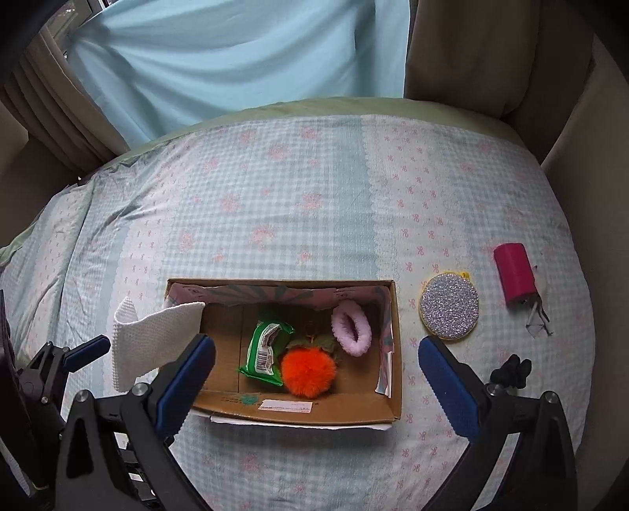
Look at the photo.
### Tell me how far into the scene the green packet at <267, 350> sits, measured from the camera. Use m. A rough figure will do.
Roughly 0.32 meters

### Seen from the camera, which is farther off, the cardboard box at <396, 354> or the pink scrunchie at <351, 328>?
The pink scrunchie

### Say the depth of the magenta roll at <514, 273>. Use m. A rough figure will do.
Roughly 0.30 meters

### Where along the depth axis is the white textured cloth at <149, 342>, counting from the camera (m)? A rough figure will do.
Roughly 0.20 meters

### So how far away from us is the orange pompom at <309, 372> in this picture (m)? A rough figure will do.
Roughly 0.29 meters

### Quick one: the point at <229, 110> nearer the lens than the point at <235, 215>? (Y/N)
N

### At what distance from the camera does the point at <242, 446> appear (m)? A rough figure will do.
Roughly 0.31 meters

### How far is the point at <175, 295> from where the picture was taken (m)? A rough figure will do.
Roughly 0.32 meters

